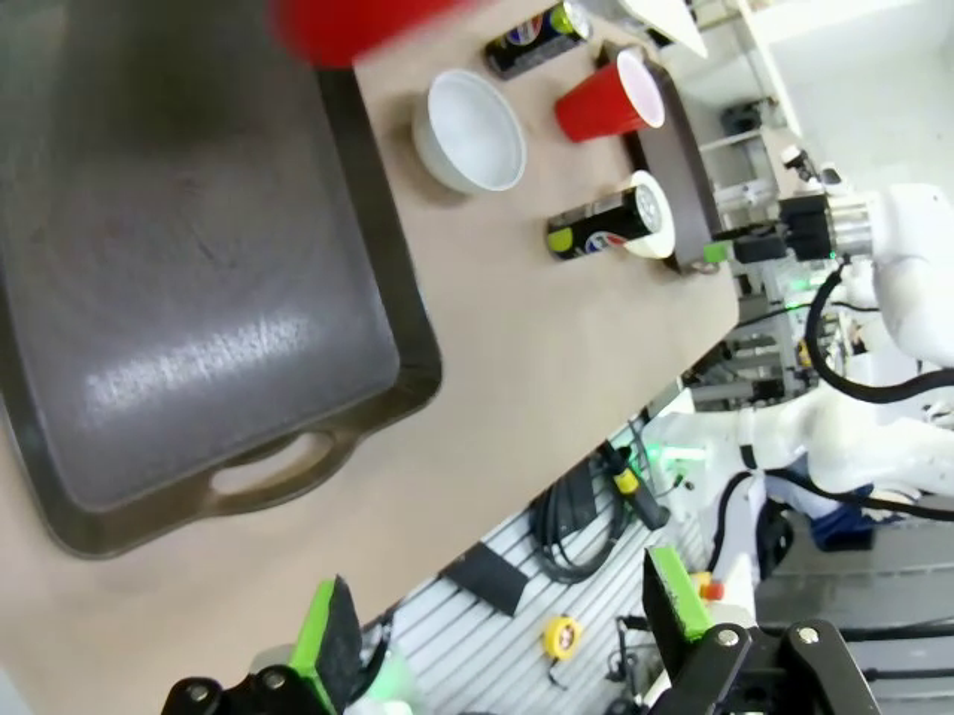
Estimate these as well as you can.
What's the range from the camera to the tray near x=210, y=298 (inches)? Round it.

Its depth is about 12 inches.

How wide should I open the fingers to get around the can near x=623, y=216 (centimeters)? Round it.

I'd put it at 5 centimeters.

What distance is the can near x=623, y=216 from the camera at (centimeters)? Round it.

Its depth is about 48 centimeters.

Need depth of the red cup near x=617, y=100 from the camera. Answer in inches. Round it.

Maybe 21 inches.

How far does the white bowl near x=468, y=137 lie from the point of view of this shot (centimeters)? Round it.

The depth is 47 centimeters.

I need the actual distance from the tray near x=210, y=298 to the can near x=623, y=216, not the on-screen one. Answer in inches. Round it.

Roughly 14 inches.

